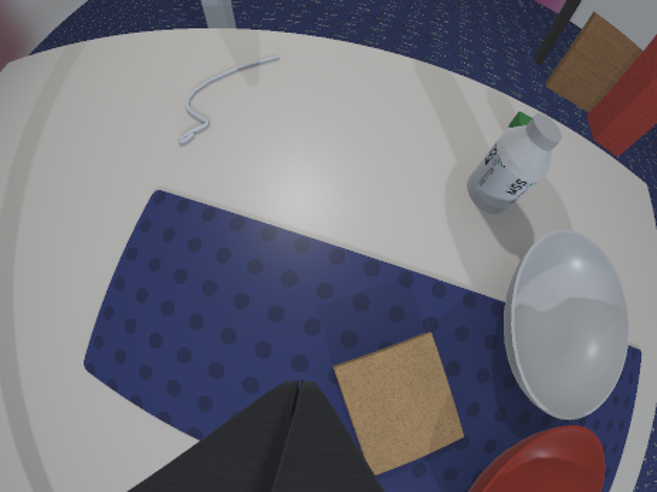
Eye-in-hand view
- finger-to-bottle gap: 236 mm
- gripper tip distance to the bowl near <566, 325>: 296 mm
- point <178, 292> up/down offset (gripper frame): up by 7 mm
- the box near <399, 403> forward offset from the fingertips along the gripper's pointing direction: 94 mm
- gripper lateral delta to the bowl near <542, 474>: right by 225 mm
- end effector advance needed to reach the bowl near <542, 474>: 77 mm
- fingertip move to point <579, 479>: right by 257 mm, down by 176 mm, forward by 48 mm
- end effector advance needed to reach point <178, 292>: 141 mm
